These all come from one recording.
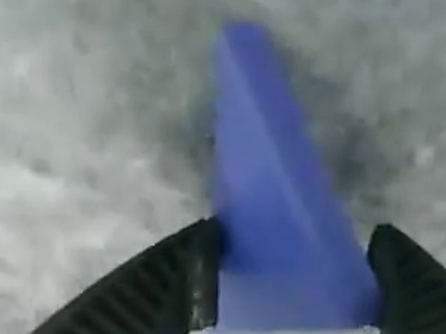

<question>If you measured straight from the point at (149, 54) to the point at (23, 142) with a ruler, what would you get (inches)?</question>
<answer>1.2 inches</answer>
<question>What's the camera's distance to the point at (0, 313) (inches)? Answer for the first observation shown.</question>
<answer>5.9 inches</answer>
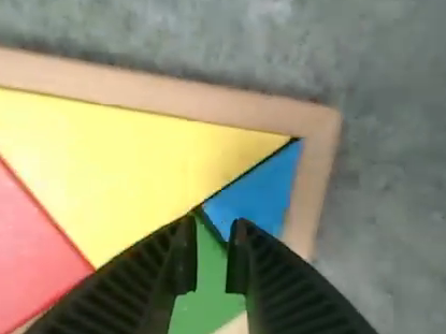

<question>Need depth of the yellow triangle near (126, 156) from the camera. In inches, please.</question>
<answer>5.5 inches</answer>
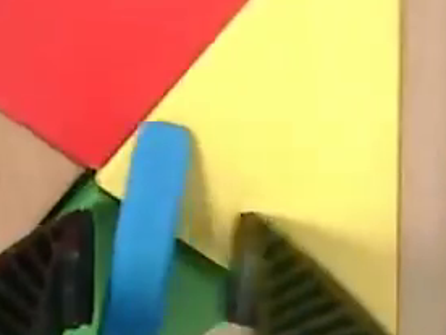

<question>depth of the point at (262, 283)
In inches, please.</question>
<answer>4.3 inches</answer>
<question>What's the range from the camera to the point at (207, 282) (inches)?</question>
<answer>5.3 inches</answer>
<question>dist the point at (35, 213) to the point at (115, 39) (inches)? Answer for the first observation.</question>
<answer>1.6 inches</answer>
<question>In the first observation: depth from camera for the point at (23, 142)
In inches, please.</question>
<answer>4.7 inches</answer>
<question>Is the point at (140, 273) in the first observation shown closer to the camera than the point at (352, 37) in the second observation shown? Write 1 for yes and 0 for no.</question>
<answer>1</answer>
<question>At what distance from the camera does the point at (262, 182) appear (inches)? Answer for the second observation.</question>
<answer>5.5 inches</answer>
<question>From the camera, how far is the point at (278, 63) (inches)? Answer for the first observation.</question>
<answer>4.1 inches</answer>
